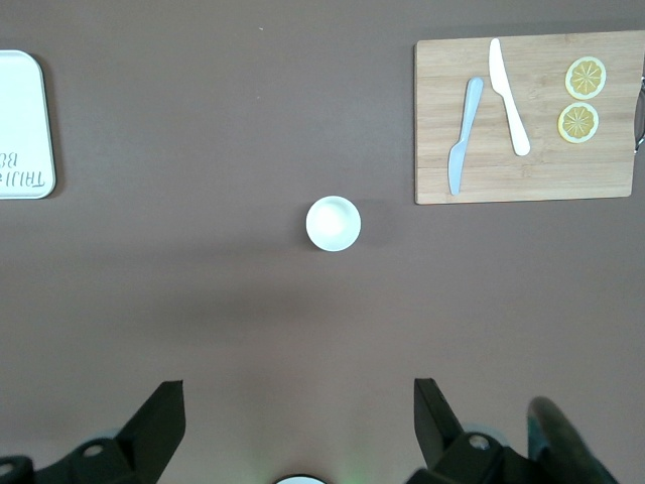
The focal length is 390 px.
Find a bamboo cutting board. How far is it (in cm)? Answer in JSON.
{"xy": [560, 170], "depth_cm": 58.7}
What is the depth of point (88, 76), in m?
0.589
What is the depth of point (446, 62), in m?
0.564
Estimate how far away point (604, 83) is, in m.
0.565
